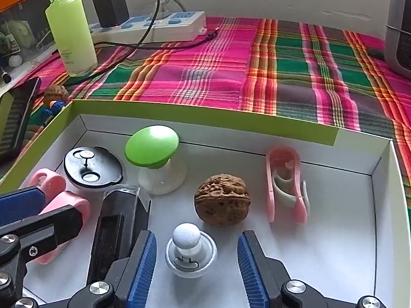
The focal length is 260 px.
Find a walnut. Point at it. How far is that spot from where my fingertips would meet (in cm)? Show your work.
Where the fingertips would meet: pixel (196, 245), depth ≈ 12.9 cm
Walnut: pixel (222, 199), depth ≈ 12.9 cm
Ahead = object depth - fingertip depth = 12.9 - 12.9 = 0.0 cm
Right of the fingertips ≈ 1.3 cm
Down from the fingertips ≈ -2.3 cm
Distance = sqrt(ahead^2 + right^2 + down^2) = sqrt(0.0^2 + 1.3^2 + (-2.3)^2) = 2.6 cm
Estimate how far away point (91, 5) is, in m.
0.50
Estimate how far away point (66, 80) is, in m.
0.31
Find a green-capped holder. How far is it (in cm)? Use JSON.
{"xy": [152, 148], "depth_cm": 14.9}
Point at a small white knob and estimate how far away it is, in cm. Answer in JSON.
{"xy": [189, 244], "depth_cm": 11.1}
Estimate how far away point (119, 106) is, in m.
0.18
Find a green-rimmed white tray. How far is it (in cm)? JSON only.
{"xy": [386, 194], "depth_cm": 12.1}
